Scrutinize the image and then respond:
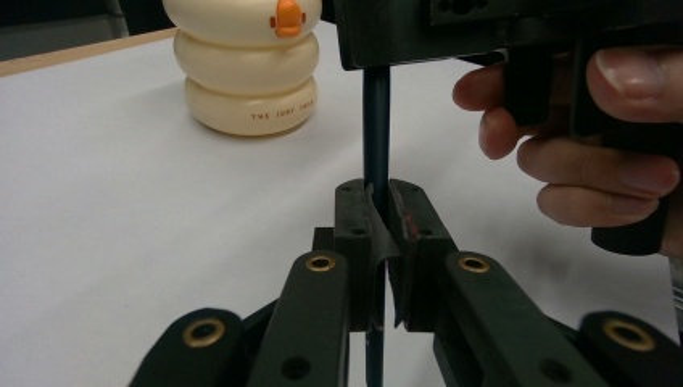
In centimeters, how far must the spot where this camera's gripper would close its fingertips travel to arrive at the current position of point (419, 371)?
7.6

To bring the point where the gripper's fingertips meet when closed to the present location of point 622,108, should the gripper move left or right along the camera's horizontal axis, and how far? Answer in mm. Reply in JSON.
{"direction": "right", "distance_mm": 72}

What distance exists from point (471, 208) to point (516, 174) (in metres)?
0.06

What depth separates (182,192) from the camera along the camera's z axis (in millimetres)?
210

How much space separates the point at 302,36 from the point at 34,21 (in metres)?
1.64

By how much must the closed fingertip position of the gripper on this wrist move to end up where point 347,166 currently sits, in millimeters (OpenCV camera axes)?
(-6, -25, 132)

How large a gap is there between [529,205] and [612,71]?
14.5 cm

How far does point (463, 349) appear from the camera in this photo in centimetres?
6.6

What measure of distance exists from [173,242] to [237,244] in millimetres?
33

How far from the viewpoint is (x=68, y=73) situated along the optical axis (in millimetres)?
323

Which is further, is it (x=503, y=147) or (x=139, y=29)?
(x=139, y=29)

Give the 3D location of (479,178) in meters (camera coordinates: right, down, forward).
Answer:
(0.099, -0.011, 0.248)

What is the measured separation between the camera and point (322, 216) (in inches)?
8.06

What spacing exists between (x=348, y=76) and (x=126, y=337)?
1.000 feet

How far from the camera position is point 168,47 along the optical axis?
39.2 cm

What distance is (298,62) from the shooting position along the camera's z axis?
23.4cm

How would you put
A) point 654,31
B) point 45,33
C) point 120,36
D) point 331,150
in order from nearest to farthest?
1. point 654,31
2. point 331,150
3. point 45,33
4. point 120,36

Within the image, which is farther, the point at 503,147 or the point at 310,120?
the point at 310,120

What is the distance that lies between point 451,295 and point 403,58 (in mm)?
50

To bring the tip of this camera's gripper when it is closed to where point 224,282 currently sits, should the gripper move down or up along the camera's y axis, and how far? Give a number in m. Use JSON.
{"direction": "down", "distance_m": 0.036}

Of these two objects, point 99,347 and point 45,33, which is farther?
point 45,33

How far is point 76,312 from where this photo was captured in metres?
0.15

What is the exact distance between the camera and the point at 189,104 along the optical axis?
0.26 m

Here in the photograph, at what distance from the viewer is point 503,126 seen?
0.14 m

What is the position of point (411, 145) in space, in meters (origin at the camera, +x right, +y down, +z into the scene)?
(0.056, -0.037, 0.272)

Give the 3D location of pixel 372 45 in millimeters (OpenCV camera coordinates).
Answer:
(7, -32, 75)

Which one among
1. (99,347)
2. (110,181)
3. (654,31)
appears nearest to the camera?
(654,31)
